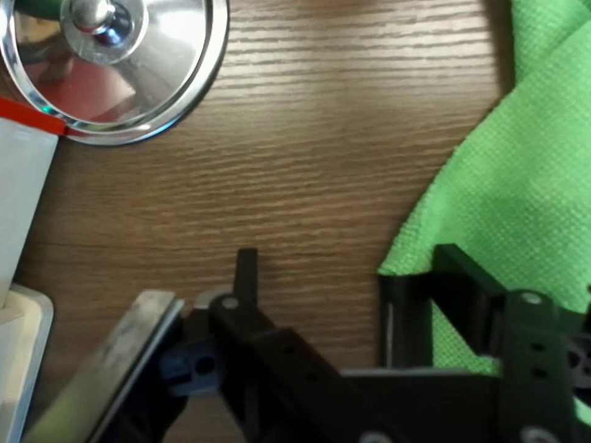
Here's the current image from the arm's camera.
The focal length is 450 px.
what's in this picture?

a robot gripper over a brown wood-grain surface, with a green cloth on the right, a shiny metal lid at the top left and some pale objects along the left edge.

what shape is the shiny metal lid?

round, with a knob on top

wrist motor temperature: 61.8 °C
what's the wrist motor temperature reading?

61.8 °c

Judging from the image, how far is the spot at x=417, y=20 from the dark bar at pixel x=406, y=325?

11.2 centimetres

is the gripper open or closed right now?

the gripper is open.

